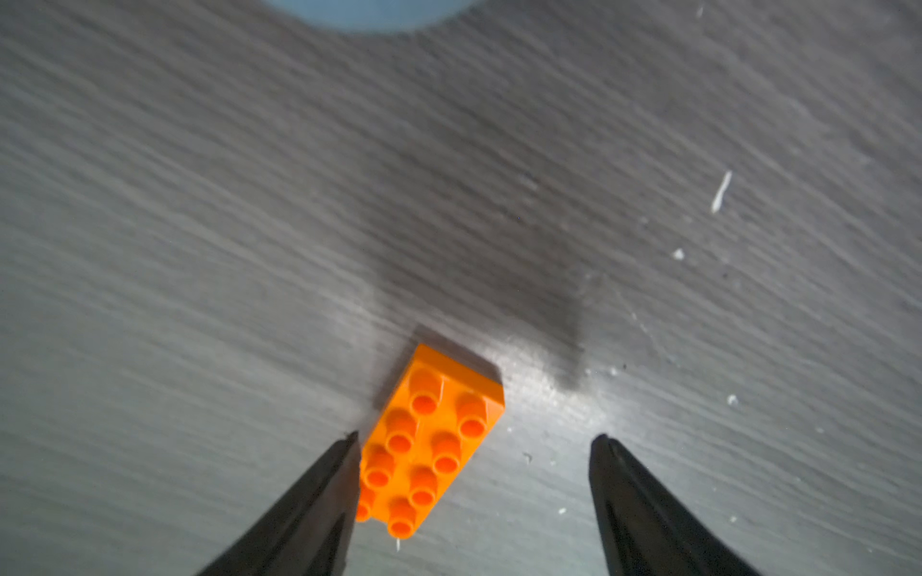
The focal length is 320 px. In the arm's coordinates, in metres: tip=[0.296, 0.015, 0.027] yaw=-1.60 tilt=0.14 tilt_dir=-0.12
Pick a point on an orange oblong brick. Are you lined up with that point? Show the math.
Orange oblong brick: pixel (430, 440)
Going straight down, the gripper lands at: (469, 449)
Error right in the picture ~ -0.012 m
Error up in the picture ~ 0.002 m
Picture right, in the arm's axes = (cos(yaw), sin(yaw)) = (cos(-1.60), sin(-1.60)) = (-0.029, -1.000)
Picture up, in the arm's axes = (-sin(yaw), cos(yaw)) = (1.000, -0.029)
Move = error right * picture right + error up * picture up = -0.012 * (-0.029, -1.000) + 0.002 * (1.000, -0.029) = (0.002, 0.012) m
New position = tip + move = (0.296, 0.015) + (0.002, 0.012) = (0.298, 0.027) m
Length of the move = sqrt(0.002**2 + 0.012**2) = 0.012 m
Lined up (within 0.02 m)? 0.012 < 0.02, so yes
